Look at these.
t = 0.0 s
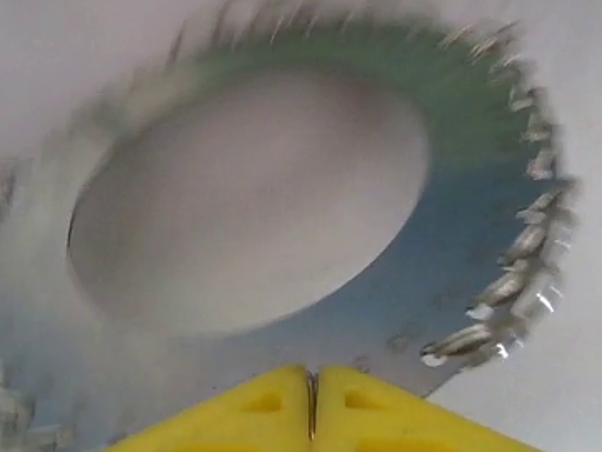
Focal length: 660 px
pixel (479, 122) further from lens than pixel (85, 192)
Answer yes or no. No
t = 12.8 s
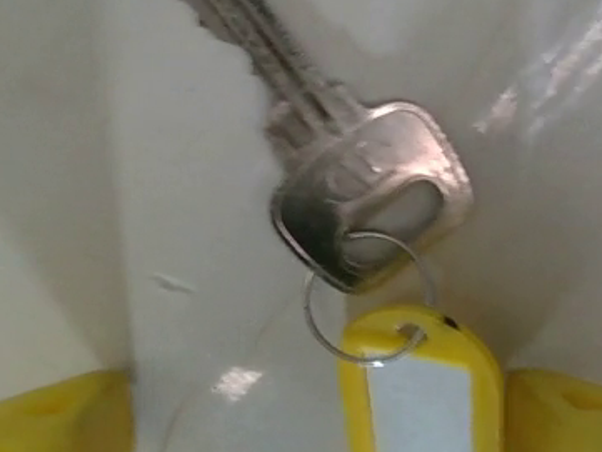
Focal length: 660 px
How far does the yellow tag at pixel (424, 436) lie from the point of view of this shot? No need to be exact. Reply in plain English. Its depth is about 9 cm.
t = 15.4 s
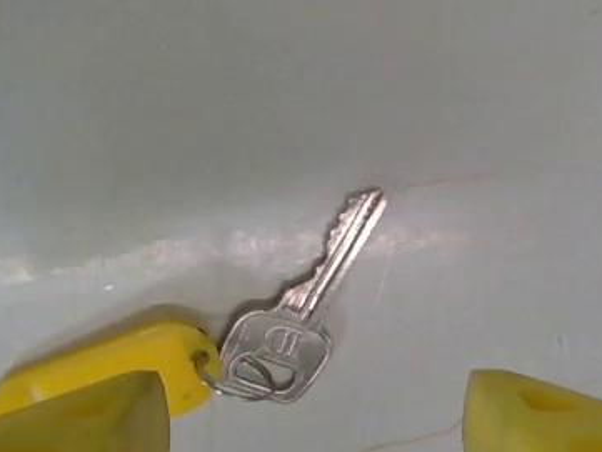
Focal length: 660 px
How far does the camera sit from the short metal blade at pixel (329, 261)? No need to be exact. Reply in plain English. The camera is 14 cm from the short metal blade at pixel (329, 261).
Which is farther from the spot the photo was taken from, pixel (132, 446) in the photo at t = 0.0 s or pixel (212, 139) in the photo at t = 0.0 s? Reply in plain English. Pixel (212, 139) in the photo at t = 0.0 s lies farther out.
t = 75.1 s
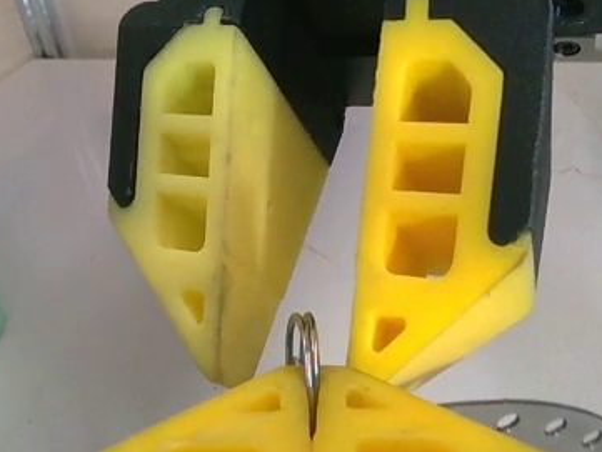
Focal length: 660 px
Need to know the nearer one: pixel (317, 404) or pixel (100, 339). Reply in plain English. Pixel (317, 404) is the nearer one.
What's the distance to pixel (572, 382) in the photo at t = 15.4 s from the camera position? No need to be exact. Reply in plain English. Close to 17 cm.
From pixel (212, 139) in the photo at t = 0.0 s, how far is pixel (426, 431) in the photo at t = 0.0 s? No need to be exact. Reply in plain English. About 14 cm.
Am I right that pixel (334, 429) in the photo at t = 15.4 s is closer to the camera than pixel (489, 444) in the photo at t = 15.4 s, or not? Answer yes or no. No
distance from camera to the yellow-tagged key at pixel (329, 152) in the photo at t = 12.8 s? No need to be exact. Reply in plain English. 8 cm from the camera.
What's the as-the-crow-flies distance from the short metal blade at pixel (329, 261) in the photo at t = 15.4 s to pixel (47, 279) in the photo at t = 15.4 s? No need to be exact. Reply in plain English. ~6 cm
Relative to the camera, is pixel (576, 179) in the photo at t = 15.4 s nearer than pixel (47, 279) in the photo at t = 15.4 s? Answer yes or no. No
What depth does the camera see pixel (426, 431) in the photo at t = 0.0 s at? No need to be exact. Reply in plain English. Close to 8 cm.
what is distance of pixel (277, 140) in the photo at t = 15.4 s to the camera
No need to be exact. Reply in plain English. Close to 13 cm.
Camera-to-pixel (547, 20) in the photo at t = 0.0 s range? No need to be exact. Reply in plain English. About 19 cm.
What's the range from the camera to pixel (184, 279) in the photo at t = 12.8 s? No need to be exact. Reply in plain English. I'd say 9 cm.
